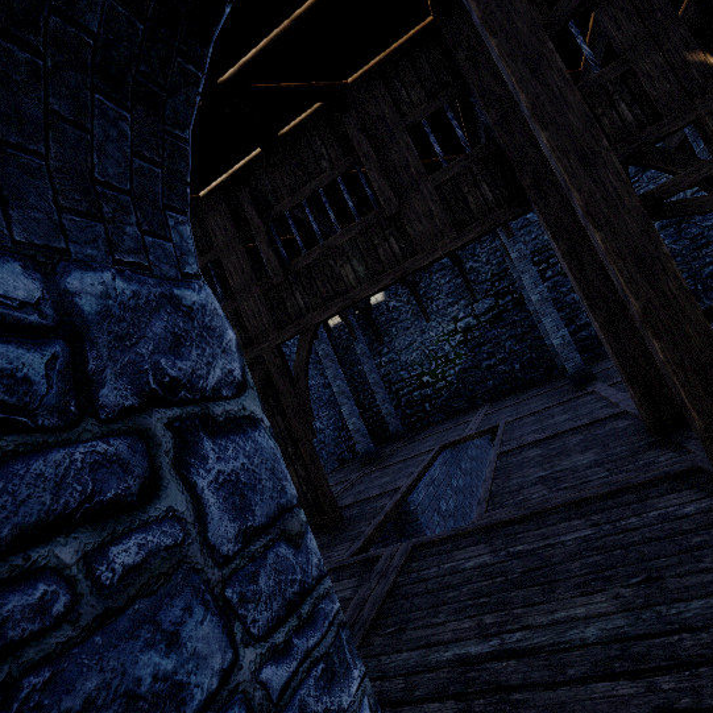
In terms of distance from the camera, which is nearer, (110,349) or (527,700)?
(110,349)

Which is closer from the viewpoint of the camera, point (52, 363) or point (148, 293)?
point (52, 363)

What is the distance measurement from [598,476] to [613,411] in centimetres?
271

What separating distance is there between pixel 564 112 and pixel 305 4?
3386 mm

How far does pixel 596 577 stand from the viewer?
2.68 metres

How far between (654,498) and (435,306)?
47.8 feet

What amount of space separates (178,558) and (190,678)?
12.2 inches

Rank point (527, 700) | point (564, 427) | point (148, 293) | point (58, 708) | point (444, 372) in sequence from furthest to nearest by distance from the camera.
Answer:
point (444, 372) > point (564, 427) > point (527, 700) > point (148, 293) > point (58, 708)

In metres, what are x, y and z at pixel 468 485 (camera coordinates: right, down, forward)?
(2.85, 3.28, 10.81)

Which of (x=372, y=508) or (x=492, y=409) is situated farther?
(x=492, y=409)

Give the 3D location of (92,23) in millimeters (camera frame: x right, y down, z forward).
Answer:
(-955, -1209, 1502)

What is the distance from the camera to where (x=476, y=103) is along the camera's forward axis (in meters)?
5.49

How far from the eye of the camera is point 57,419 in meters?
1.13

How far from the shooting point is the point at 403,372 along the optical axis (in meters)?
18.1

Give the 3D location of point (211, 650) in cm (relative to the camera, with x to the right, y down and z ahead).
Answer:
(-43, 87, 125)

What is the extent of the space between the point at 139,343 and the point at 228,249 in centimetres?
585

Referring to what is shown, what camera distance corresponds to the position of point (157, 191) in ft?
6.07

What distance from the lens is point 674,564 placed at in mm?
2501

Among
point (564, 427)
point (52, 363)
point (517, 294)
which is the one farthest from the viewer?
point (517, 294)

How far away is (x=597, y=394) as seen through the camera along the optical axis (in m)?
8.63

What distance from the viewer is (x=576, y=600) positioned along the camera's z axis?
2.54 m

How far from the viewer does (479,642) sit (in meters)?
2.52

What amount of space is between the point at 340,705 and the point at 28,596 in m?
1.25
